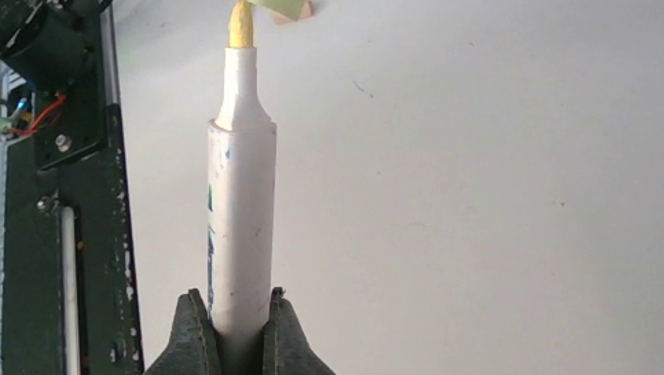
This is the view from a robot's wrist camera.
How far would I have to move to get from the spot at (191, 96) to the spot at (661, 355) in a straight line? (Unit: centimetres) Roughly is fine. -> 35 cm
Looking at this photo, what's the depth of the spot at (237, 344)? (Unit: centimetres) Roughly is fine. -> 11 cm
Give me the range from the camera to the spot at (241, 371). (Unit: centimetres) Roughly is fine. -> 9 cm
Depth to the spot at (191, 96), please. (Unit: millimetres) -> 471 mm
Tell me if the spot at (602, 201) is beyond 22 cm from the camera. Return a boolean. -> true
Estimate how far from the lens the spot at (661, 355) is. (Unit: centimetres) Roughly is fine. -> 30 cm
